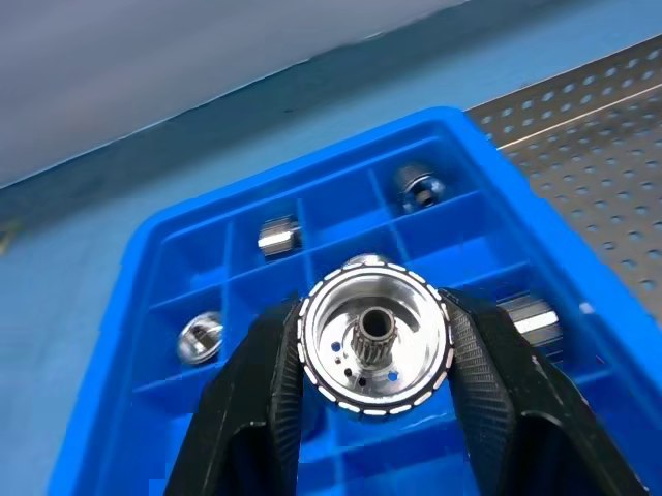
I want to know how far the spot at <549, 337> is from the metal roller at <372, 334>. I need it in centimeters. Number only.
Answer:
10.6
I want to know how far the spot at <578, 332> is from the spot at <92, 297>. I need it in centimeters. Number only.
Answer:
32.0
I want to know how far the spot at <566, 264> is from the spot at <583, 185>. I need it in centimeters. Number only.
Answer:
12.3
I want to know how far the spot at <598, 293> is from the spot at <264, 75>. I need it in centimeters. Number only.
Answer:
49.2
In terms of distance to the camera, which is greater: the metal roller at <372, 334> or the spot at <583, 185>?
Answer:
spot at <583, 185>
Find how much deeper the spot at <92, 297> is than the spot at <578, 332> in this image. I need it in centimeters. Number only.
Answer:
16.3
How far does the spot at <566, 264> lie from the point of view of this shot? I need it in centimeters. Number only.
Answer:
15.1
